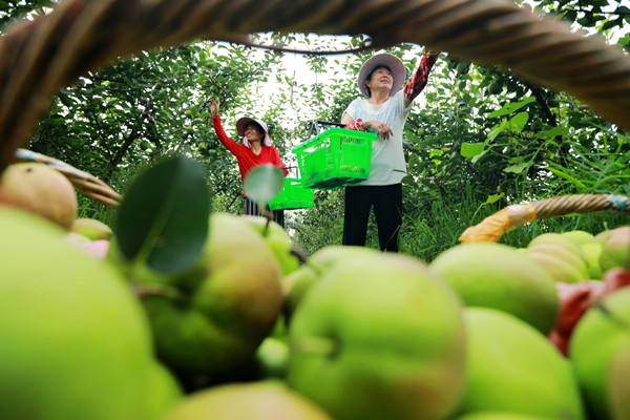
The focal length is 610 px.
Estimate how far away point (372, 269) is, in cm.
124.0
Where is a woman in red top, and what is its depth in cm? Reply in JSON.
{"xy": [250, 152], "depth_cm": 477.9}
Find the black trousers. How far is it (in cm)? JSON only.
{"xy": [381, 212], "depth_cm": 365.6}
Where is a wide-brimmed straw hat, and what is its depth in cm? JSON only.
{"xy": [379, 63], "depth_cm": 385.4}
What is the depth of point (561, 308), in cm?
139.9
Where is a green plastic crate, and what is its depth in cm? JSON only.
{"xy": [335, 159], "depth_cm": 346.5}
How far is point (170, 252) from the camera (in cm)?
124.4
